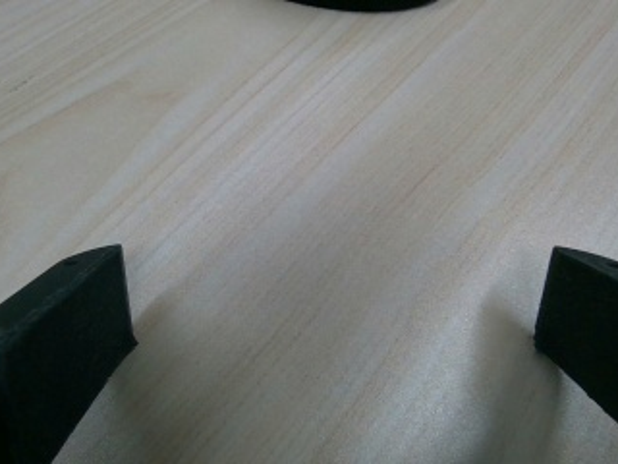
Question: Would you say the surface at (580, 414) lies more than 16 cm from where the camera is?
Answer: No.

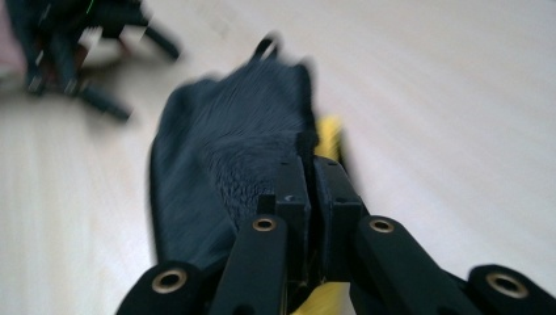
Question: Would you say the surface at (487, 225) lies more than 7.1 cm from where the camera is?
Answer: Yes.

